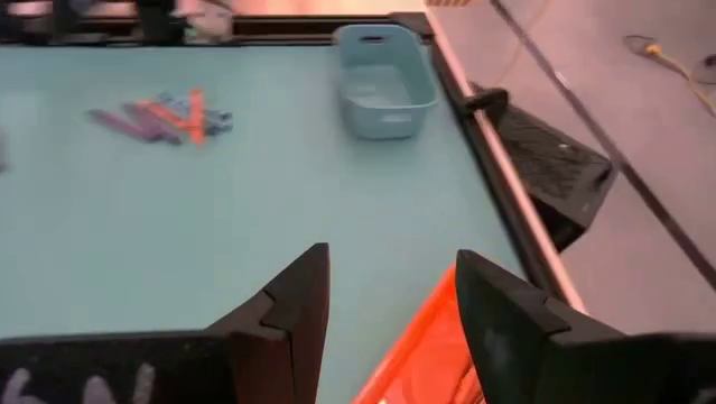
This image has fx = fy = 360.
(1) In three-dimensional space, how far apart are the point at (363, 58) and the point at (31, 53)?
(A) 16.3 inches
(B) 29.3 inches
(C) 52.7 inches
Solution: (A)
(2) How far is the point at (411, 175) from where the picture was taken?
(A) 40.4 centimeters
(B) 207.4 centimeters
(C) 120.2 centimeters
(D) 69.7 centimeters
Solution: (A)
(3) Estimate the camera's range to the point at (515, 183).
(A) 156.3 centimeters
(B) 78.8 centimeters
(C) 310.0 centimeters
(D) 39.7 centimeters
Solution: (D)
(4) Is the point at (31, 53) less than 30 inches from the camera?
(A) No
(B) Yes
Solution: (B)
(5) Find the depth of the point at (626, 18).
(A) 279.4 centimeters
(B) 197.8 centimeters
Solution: (A)
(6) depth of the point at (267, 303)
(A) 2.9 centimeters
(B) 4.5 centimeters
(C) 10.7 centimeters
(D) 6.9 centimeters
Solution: (D)
